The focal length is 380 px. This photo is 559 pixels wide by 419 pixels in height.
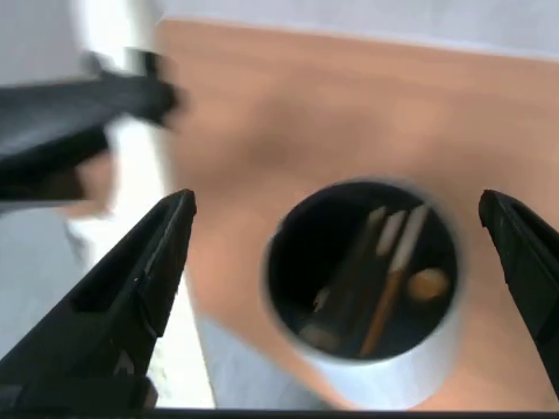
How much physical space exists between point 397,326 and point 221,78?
764 millimetres

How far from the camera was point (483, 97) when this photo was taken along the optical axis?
56.5 cm

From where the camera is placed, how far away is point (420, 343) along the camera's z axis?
8.87 inches

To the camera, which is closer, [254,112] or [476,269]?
[476,269]

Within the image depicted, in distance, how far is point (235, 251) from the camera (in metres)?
0.566

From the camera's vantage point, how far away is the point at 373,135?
0.603 metres

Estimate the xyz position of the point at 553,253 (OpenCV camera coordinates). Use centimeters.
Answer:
(6.7, 1.1, 8.7)

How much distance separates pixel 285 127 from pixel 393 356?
1.724ft

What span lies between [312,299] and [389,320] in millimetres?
57

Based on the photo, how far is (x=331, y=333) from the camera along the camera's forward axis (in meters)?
0.249

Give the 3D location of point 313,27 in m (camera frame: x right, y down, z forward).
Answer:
(0.074, -0.389, 0.800)

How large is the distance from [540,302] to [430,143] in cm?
50.9

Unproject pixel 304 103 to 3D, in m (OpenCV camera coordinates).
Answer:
(0.048, -0.202, 0.715)

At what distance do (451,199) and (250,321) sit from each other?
1.002ft

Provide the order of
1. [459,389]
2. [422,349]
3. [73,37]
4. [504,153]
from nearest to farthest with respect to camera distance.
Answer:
[422,349] < [459,389] < [504,153] < [73,37]

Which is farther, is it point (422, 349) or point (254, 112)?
point (254, 112)

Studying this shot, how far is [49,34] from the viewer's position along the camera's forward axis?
0.895 metres

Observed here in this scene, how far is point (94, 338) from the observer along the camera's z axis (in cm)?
7.0

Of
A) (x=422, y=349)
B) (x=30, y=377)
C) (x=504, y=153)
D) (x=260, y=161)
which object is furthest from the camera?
(x=260, y=161)

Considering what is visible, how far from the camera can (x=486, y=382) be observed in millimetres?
359

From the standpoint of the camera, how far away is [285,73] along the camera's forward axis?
0.791 metres

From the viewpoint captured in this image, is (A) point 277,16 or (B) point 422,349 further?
(A) point 277,16

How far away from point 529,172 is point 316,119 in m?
0.352
